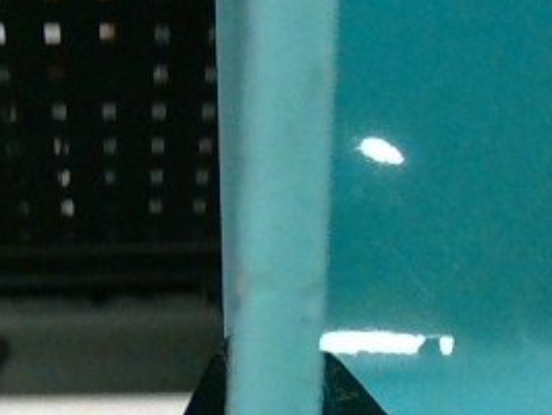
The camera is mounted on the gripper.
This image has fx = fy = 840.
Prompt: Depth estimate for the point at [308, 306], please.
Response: Around 6.5 centimeters

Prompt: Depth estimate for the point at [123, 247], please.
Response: Around 74.2 centimeters

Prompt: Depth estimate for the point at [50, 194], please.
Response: Around 67.5 centimeters

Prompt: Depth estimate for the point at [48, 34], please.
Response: Around 54.5 centimeters

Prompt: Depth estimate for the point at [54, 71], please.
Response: Around 57.1 centimeters

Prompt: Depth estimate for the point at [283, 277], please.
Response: Around 6.4 centimeters

